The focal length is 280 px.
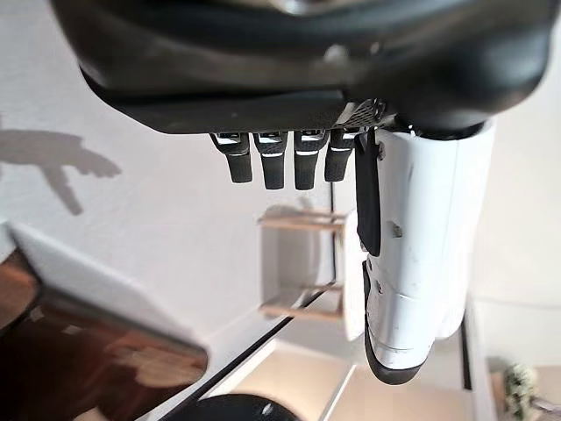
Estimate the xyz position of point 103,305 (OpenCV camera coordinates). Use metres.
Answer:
(-0.231, 0.124, 0.354)

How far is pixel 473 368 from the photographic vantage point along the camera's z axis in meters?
0.84

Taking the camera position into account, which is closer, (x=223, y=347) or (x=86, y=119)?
(x=86, y=119)

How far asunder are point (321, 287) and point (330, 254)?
10.40 inches

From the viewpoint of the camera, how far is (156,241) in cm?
73.8

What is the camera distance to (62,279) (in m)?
0.57

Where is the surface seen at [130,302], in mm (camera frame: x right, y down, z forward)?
(-380, 231, 681)

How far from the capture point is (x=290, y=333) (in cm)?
113.0

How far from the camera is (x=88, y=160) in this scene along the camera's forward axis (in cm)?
60.2

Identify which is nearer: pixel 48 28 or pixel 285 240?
pixel 48 28

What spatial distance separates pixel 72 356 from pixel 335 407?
75.4cm

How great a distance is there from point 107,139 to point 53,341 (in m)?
0.48

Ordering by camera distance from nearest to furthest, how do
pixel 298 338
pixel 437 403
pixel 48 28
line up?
pixel 48 28 < pixel 437 403 < pixel 298 338

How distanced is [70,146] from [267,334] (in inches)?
36.35

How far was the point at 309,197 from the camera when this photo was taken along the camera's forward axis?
1416 mm

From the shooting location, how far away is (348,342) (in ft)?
3.44

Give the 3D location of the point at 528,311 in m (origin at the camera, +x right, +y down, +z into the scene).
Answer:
(1.121, 0.493, 1.318)

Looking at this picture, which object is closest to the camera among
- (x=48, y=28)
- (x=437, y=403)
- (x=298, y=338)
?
(x=48, y=28)

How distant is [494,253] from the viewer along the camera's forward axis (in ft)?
4.38

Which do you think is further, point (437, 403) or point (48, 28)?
point (437, 403)

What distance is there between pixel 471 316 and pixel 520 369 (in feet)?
1.37

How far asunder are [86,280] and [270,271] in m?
0.67

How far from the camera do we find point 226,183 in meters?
0.94
